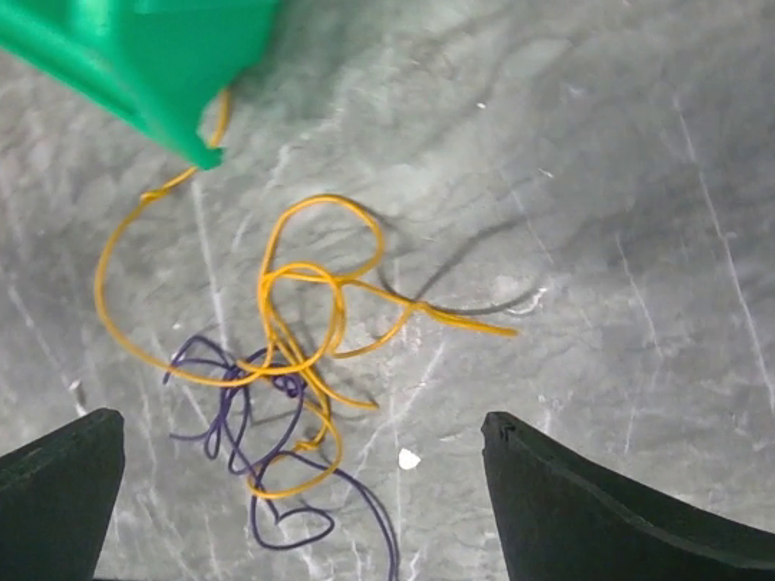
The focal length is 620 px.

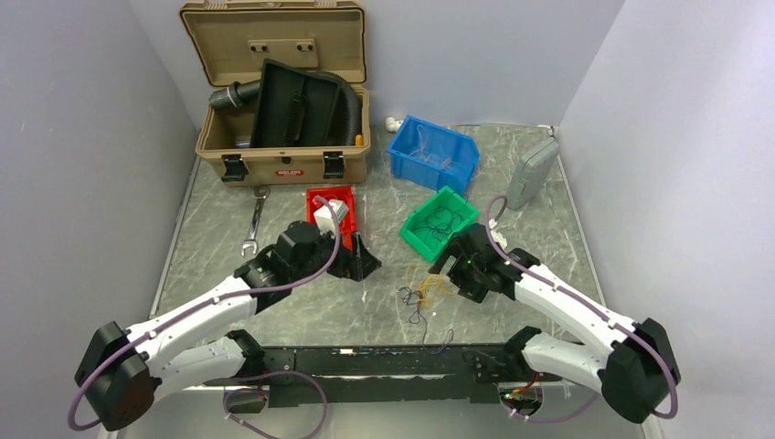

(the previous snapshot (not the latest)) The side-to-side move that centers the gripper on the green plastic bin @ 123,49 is 34 millimeters to the left.
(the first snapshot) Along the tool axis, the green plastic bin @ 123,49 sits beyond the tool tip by 39 millimeters.
